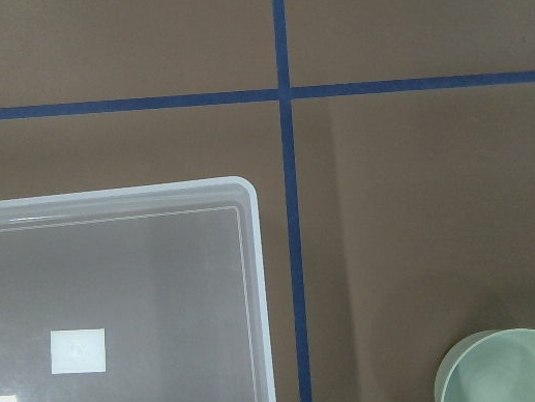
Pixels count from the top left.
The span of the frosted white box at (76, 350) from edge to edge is 1.8 in.
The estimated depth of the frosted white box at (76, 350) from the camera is 15.8 in.
